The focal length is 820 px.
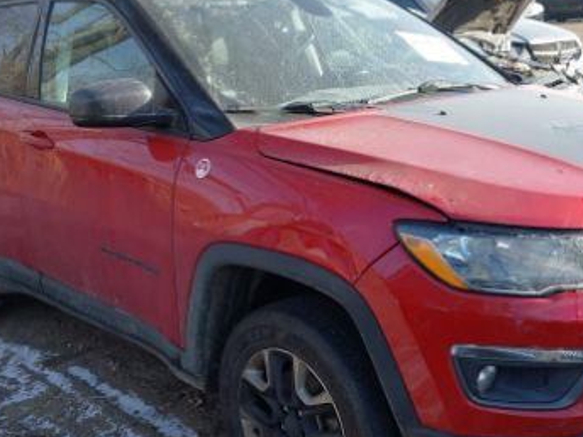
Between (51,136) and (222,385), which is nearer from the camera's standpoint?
(222,385)

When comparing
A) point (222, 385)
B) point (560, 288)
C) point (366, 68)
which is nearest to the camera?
point (560, 288)

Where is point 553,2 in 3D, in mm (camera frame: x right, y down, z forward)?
(11707, -9646, 36518)

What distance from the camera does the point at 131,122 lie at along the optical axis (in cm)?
298

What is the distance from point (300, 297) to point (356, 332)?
0.85ft

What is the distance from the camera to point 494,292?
7.08ft

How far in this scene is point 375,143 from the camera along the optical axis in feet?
8.52

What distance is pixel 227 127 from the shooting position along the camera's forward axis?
9.32 feet

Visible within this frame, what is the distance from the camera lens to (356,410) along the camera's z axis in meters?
2.41

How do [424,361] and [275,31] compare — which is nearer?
[424,361]

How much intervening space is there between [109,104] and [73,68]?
0.82m

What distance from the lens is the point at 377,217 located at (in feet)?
7.60

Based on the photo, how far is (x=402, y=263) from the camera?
2246mm

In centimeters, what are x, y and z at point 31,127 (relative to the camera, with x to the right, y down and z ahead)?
(-116, -40, 374)

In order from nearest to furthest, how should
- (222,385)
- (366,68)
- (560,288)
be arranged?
1. (560,288)
2. (222,385)
3. (366,68)

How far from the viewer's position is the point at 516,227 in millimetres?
2190

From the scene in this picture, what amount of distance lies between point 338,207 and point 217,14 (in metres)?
1.34

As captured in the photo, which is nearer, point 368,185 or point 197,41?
point 368,185

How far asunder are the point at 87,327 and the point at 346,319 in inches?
99.2

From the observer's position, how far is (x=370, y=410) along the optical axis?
7.89ft

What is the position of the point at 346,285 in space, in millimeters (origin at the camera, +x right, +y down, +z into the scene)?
(160, 195, 2368)

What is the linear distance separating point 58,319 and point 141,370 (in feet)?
3.19

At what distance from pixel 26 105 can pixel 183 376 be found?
1.55 m
